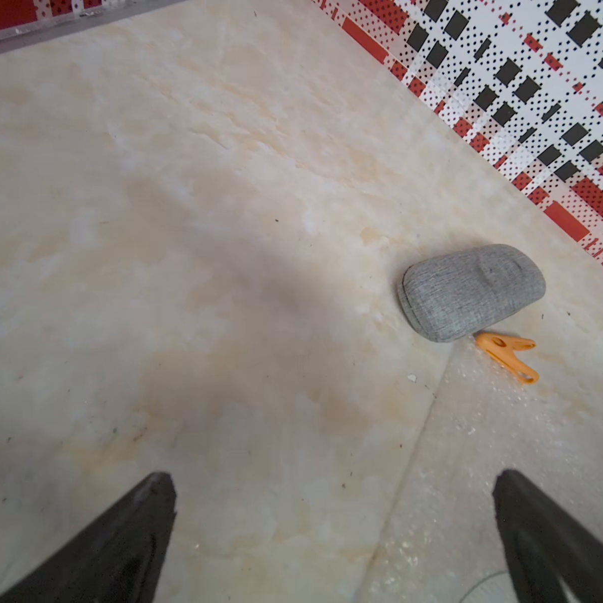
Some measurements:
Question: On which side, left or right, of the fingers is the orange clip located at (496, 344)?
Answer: Pretty sure it's right.

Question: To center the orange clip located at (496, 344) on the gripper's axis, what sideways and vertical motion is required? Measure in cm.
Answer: Shift 13.4 cm right and 6.8 cm down.

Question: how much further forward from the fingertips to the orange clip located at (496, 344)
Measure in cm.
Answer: Around 16.9 cm forward.

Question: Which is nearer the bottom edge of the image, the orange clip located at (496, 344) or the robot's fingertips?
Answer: The robot's fingertips are nearer the bottom of the image than the orange clip located at (496, 344).

